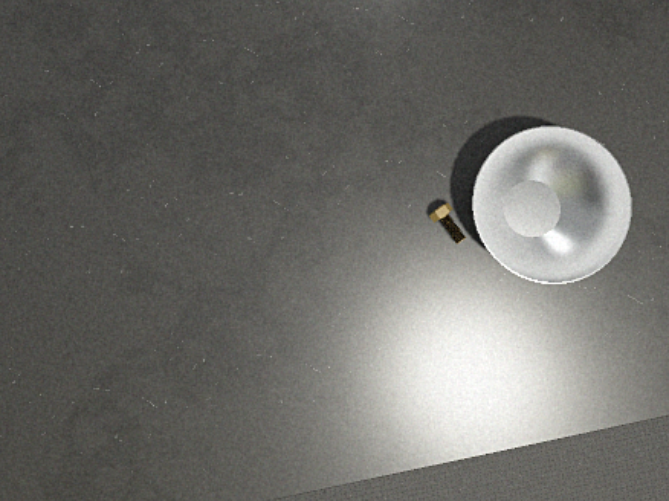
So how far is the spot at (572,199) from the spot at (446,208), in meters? 0.158 meters.
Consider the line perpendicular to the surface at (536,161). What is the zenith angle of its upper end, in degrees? 38°.
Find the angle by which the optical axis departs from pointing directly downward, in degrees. 6°.
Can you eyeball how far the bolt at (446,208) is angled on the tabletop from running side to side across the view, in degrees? 55°.
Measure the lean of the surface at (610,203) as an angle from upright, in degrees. 31°.
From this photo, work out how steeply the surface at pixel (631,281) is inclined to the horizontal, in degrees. 0°.
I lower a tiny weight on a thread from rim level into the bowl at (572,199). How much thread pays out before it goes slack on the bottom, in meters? 0.064 meters.
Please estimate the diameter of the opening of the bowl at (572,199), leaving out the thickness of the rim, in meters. 0.173 meters.
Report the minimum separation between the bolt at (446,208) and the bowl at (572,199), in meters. 0.024 meters.
